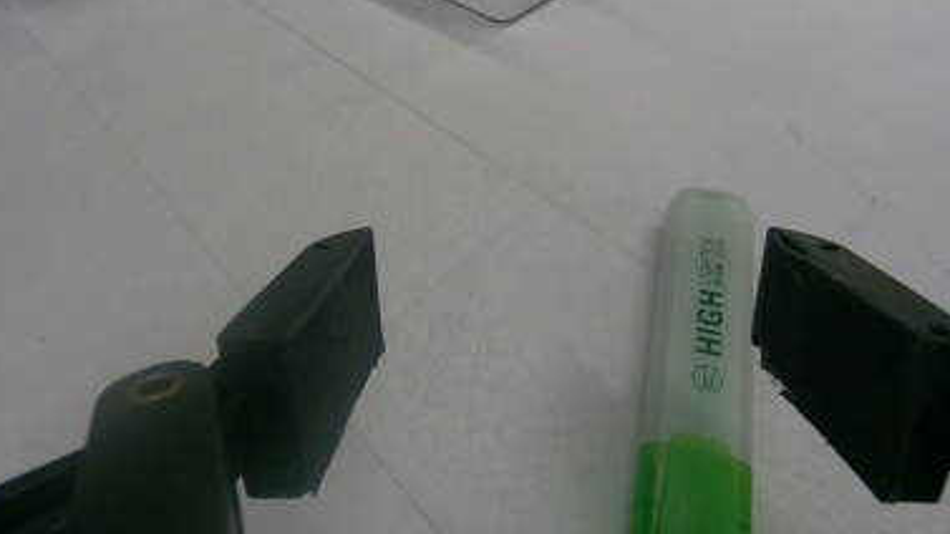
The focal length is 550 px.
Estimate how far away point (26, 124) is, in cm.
23.0
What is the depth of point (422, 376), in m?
0.151
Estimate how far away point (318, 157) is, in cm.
20.8
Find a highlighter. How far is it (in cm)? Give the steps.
Position in the image: (696, 366)
Endpoints: (645, 360), (748, 361)
Span in pixels = sqrt((748 - 645)^2 + (361 - 360)^2) = 103 px
Real span ≈ 2.5 cm
Depth = focal length * real span / span in pixels = 550 * 2.5 / 103 = 13.3 cm
